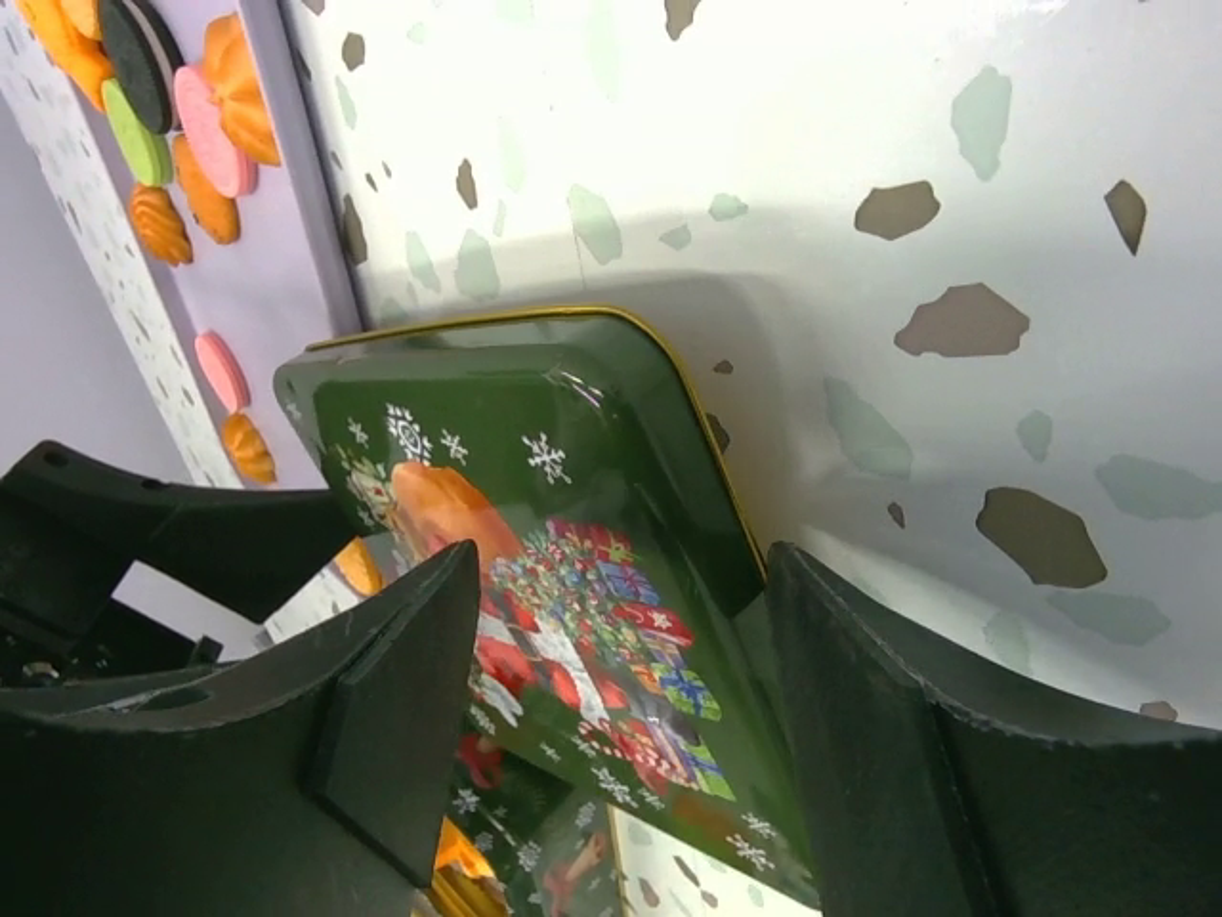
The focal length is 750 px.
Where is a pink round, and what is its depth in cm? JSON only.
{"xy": [226, 167], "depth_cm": 27.1}
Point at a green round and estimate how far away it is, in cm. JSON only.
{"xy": [146, 151], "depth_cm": 32.5}
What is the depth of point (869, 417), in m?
0.136
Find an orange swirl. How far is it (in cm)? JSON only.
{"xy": [159, 228], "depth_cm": 35.5}
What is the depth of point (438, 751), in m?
0.115
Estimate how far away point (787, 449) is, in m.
0.153
